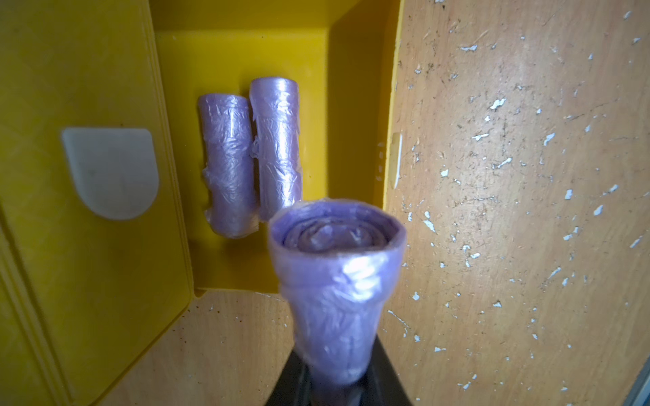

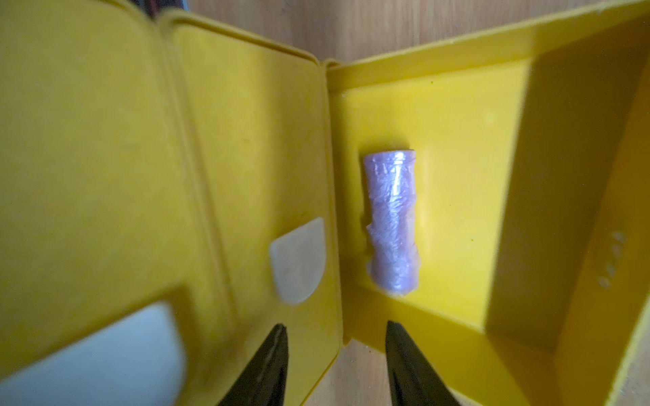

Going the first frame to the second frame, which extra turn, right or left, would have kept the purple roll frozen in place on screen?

Right.

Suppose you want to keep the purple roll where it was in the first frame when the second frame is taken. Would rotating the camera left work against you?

Yes.

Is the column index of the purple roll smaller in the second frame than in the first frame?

No.

